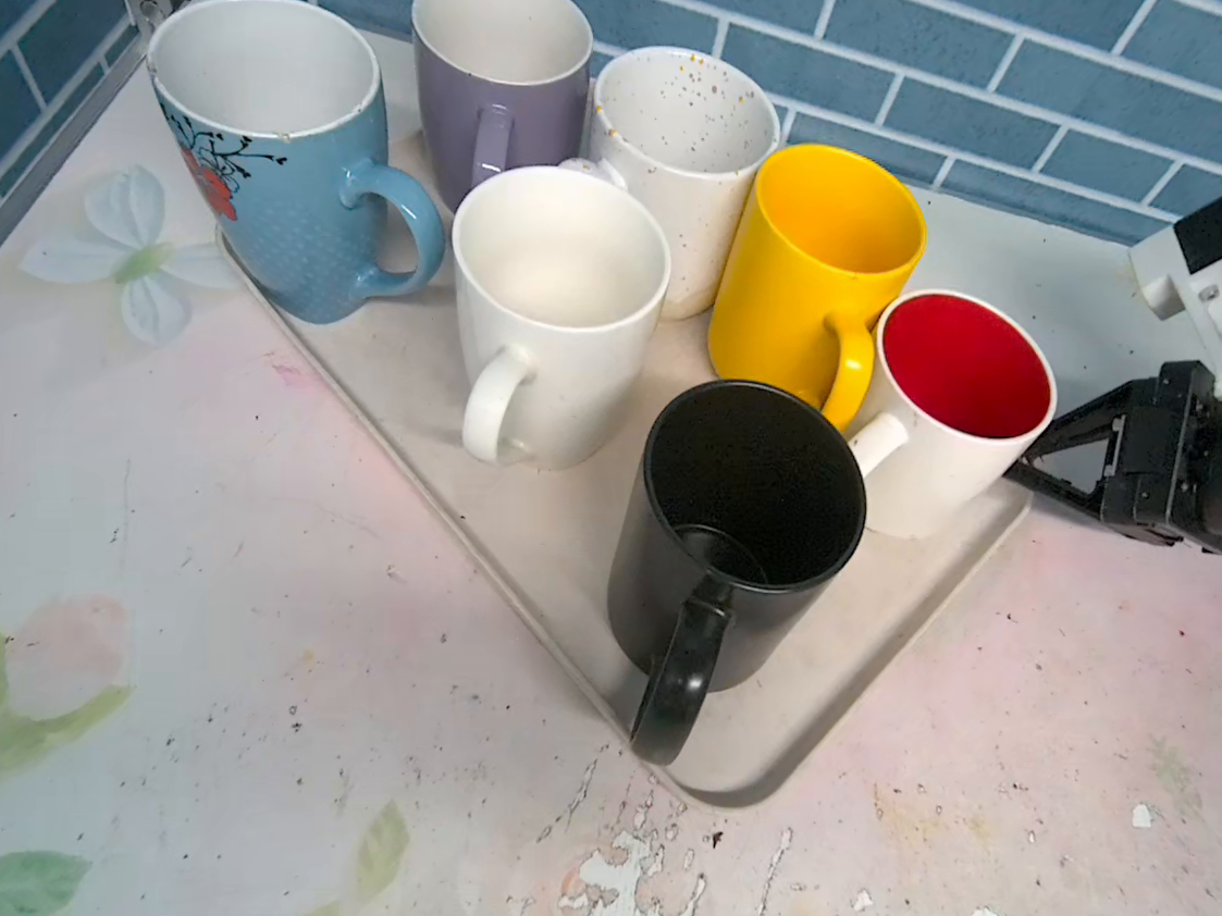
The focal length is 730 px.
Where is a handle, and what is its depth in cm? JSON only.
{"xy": [505, 372], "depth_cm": 26.2}
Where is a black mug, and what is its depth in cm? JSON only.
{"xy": [780, 472], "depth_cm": 30.5}
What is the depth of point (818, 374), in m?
0.352
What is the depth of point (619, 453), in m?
0.365
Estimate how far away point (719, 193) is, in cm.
34.1
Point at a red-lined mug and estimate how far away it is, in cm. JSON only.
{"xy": [918, 454], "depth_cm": 32.6}
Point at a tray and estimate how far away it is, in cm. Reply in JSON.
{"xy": [534, 522], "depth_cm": 34.0}
